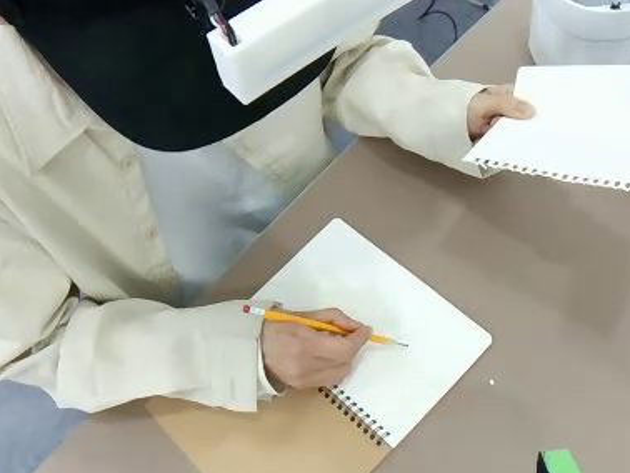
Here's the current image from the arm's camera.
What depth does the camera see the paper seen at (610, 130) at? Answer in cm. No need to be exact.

About 43 centimeters.

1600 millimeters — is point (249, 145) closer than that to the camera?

Yes.

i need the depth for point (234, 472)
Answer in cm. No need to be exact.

About 52 centimeters.

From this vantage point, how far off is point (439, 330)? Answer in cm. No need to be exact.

About 56 centimeters.

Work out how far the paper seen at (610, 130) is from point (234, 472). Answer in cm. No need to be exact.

About 44 centimeters.

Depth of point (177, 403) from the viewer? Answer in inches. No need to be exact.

About 22 inches.

